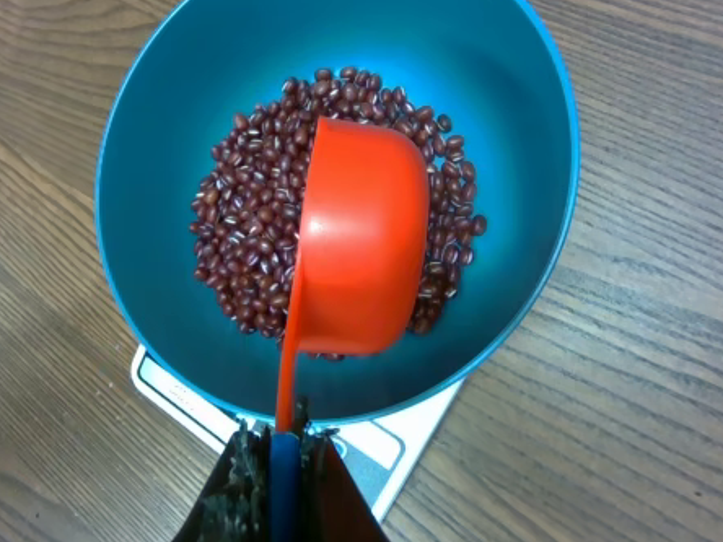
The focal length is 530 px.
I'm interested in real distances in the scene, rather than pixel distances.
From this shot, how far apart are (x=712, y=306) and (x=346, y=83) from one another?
179 mm

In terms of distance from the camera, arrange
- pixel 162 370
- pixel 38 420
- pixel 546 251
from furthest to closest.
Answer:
pixel 38 420
pixel 162 370
pixel 546 251

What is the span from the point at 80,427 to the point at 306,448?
0.277 m

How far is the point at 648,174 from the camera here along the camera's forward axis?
0.807 feet

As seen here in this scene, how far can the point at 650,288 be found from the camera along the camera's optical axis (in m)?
0.241

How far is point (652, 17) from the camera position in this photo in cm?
25.3

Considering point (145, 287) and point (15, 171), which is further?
point (15, 171)

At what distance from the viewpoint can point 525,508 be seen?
24.3 cm

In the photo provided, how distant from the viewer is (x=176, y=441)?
285 mm

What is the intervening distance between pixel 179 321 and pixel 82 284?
0.490ft

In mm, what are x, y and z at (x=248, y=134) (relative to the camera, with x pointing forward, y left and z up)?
(236, 52, 62)

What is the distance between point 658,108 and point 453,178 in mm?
103

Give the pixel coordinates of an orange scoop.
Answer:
(360, 235)

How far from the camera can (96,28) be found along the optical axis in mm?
329

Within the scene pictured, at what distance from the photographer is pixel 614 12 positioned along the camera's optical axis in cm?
25.6

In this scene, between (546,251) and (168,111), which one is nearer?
(546,251)

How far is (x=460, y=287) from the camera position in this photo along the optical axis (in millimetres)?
216

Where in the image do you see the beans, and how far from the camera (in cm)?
(245, 220), 22.4 cm

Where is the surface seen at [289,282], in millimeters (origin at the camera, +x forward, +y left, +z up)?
(216, 30, -5)
